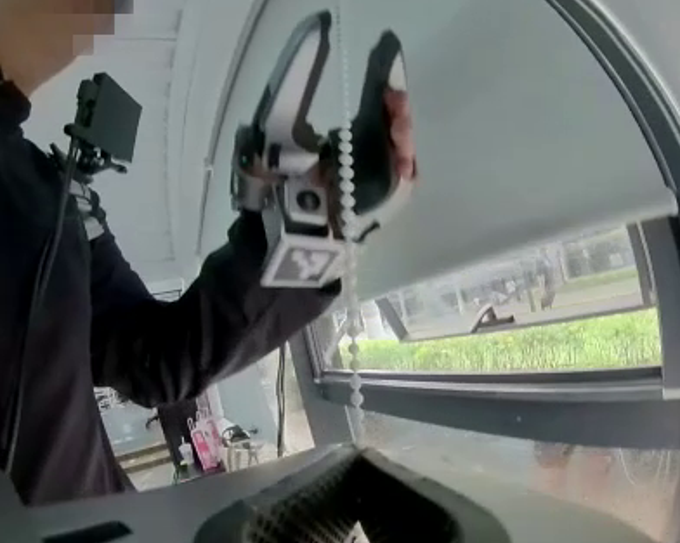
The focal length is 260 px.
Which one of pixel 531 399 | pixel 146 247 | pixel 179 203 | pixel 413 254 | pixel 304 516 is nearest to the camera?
pixel 304 516

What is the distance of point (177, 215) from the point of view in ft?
8.656

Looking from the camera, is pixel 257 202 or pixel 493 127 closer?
pixel 257 202

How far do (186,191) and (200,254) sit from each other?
115.7 centimetres

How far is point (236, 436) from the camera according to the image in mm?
1708

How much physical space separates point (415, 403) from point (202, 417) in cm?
195.5

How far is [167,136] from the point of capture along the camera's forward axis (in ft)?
5.886

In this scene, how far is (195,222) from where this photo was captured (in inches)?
103.21

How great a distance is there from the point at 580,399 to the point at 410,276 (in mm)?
304

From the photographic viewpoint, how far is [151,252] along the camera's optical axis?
3609 millimetres

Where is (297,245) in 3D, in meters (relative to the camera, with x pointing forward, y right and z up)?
(0.176, -0.028, 0.018)

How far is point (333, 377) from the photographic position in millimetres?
702

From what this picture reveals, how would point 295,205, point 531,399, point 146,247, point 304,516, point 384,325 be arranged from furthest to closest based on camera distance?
point 146,247, point 384,325, point 531,399, point 295,205, point 304,516

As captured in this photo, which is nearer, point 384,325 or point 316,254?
point 316,254

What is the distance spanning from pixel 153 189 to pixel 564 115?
10.112ft

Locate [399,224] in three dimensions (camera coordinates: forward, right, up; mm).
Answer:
(439, 100, 81)

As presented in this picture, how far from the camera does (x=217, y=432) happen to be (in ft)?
5.300

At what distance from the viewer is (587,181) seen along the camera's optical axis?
8.25 inches

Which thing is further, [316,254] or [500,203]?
[500,203]

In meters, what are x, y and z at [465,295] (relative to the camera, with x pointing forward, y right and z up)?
(0.694, 0.357, -0.061)

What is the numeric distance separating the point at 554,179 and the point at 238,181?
0.315m

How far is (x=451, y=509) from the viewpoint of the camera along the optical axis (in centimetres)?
4.9

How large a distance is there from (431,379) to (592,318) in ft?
1.348
